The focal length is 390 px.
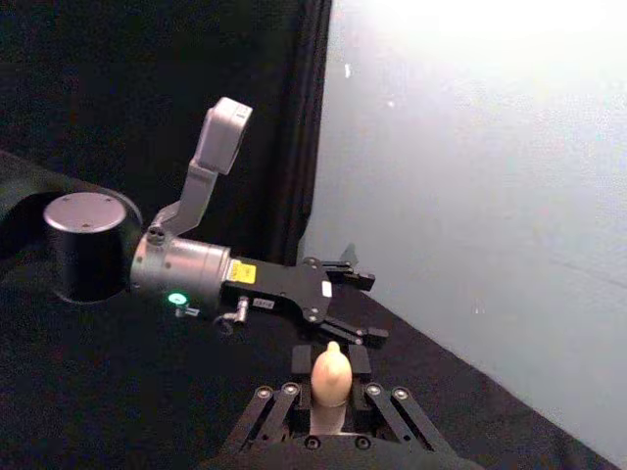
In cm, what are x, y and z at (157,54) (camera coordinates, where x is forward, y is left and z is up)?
(80.8, 32.6, 38.2)

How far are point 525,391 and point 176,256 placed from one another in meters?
0.44

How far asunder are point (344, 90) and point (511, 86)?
0.43 meters

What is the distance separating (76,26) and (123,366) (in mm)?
680

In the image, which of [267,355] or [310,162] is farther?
[310,162]

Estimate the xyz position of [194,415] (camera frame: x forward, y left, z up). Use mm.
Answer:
(359, 110, -170)

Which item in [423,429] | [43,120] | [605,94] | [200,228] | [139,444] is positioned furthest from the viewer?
[200,228]

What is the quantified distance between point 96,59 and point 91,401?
2.251ft

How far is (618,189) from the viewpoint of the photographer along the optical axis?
1.294 ft

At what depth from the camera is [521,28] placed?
0.49 m

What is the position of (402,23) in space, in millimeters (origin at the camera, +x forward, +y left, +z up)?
(698, -165, 387)

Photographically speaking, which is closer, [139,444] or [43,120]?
[139,444]

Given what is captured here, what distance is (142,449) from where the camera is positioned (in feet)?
1.03

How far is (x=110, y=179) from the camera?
2.711ft

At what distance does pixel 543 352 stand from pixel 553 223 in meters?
0.15

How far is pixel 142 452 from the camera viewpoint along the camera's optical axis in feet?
1.02

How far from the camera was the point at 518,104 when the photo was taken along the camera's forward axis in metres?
0.49

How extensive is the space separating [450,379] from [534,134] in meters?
0.32

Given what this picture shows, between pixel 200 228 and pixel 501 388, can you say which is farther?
pixel 200 228

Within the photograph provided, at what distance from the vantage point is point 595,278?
0.41m

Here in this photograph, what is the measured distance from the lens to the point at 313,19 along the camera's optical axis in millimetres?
908

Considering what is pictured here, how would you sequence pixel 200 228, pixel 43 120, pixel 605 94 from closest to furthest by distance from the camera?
pixel 605 94 → pixel 43 120 → pixel 200 228

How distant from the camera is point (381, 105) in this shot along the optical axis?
74.3 centimetres
